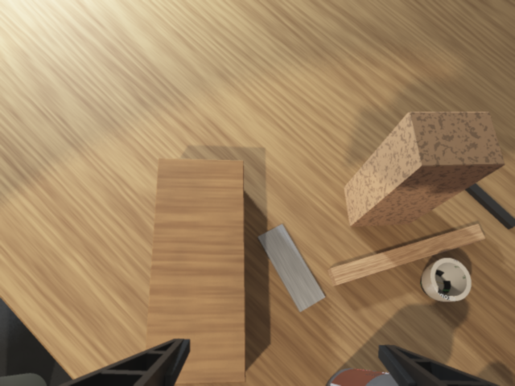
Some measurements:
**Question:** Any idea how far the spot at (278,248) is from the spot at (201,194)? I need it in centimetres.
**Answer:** 11

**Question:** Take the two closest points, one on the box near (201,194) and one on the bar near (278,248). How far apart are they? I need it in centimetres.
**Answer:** 2

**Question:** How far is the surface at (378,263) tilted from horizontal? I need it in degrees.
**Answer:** 0

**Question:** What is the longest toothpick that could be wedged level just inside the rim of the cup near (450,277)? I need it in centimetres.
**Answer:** 4

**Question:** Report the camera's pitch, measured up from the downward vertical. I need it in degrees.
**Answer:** 21

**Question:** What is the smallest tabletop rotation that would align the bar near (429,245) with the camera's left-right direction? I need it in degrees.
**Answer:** 17

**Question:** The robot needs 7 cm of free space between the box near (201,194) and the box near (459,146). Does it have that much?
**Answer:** Yes.

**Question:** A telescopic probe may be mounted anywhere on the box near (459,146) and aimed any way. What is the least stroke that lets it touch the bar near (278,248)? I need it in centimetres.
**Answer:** 7

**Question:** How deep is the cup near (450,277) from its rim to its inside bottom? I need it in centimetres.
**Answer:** 4

